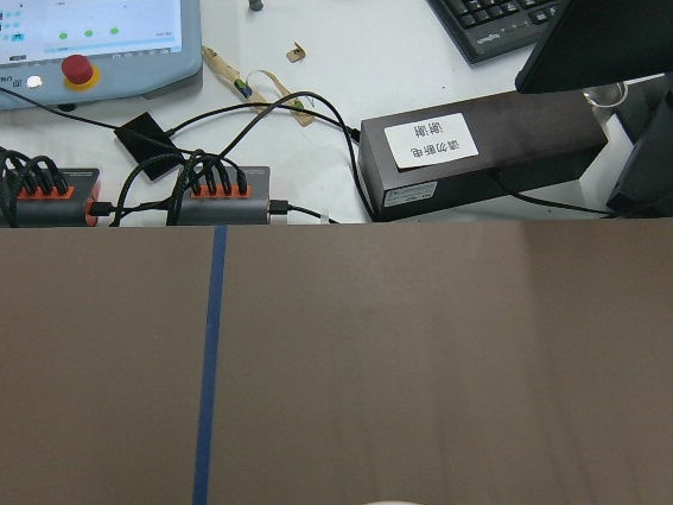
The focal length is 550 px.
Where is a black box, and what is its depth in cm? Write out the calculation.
Pixel: (538, 140)
Edge pixels: (471, 100), (492, 197)
Apparent span = √((492 − 471)² + (197 − 100)²) = 99 px
Real span ≈ 9.9 cm
Distance from the camera = focal length × real span ÷ apparent span = 550 × 9.9 ÷ 99 = 55.0 cm
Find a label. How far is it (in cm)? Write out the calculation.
Pixel: (435, 140)
Edge pixels: (392, 150), (470, 133)
Apparent span = √((470 − 392)² + (150 − 133)²) = 80 px
Real span ≈ 7.8 cm
Distance from the camera = focal length × real span ÷ apparent span = 550 × 7.8 ÷ 80 = 53.6 cm
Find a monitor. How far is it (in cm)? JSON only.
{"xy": [52, 45], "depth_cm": 60.1}
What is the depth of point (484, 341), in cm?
41.5
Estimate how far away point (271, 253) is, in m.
0.436
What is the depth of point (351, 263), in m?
0.435
